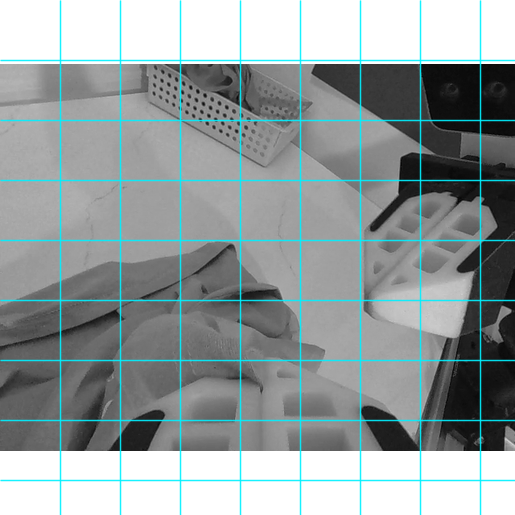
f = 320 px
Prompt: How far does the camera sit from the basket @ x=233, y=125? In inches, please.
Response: approximately 22.1 inches

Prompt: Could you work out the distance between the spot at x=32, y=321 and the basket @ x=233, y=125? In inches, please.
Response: approximately 17.2 inches

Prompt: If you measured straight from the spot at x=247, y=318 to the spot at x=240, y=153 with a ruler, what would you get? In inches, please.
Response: approximately 14.8 inches

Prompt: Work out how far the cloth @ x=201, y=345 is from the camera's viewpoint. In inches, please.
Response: approximately 3.3 inches

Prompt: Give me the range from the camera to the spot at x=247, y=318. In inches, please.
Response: approximately 12.8 inches

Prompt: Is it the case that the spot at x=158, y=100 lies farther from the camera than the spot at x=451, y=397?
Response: yes

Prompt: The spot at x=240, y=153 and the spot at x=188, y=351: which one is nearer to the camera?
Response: the spot at x=188, y=351

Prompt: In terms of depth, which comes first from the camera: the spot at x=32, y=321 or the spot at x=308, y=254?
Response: the spot at x=32, y=321

